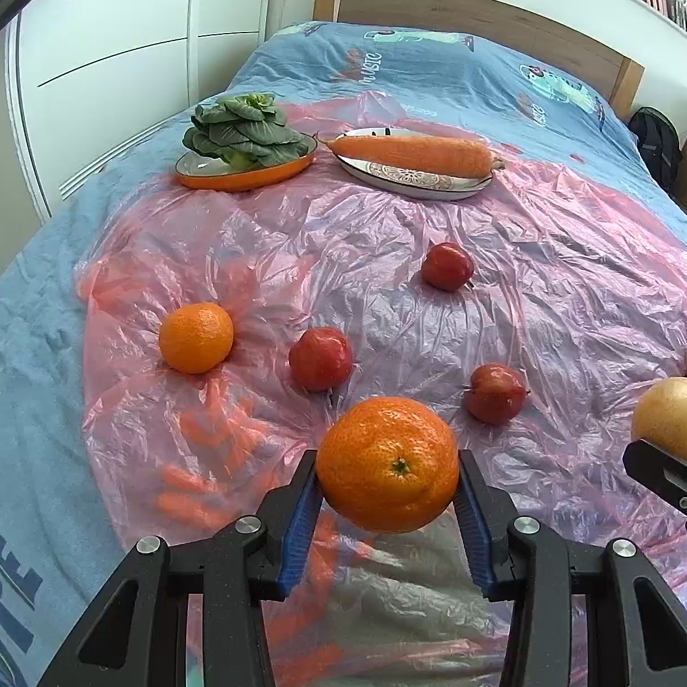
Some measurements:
width of the large orange at (387, 463) more than 0.68 in? Return a boolean.

true

Toward the red apple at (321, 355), does the large orange at (387, 463) need to move up or down in the image?

up

The red apple is where the large orange at (387, 463) needs to go. Does it have to move closer to the camera or farther from the camera?

farther

Is the measured width of the red apple above 0.7 in? Return a boolean.

true

